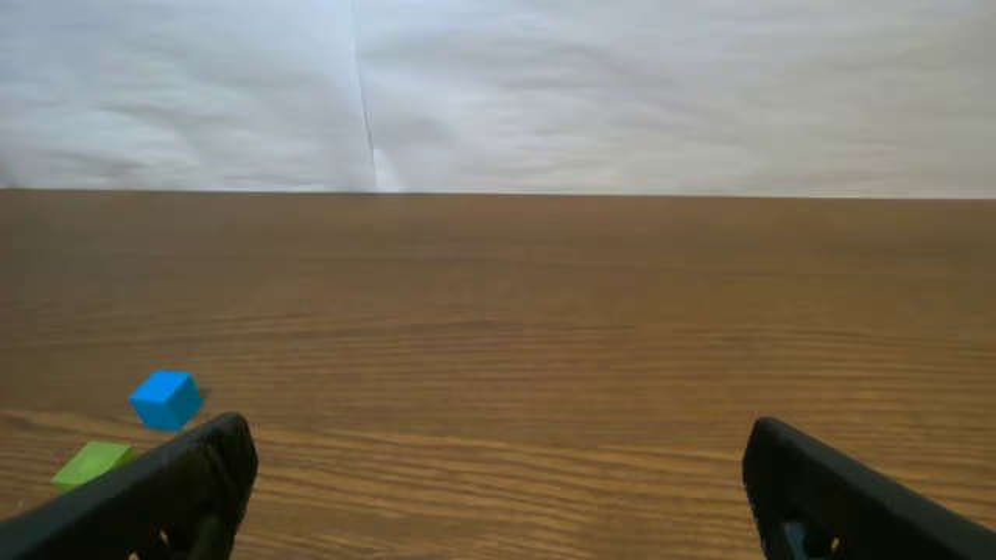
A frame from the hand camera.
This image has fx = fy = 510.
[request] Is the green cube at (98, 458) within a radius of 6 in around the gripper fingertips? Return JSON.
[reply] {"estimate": false}
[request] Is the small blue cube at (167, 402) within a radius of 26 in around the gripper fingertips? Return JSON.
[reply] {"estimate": true}
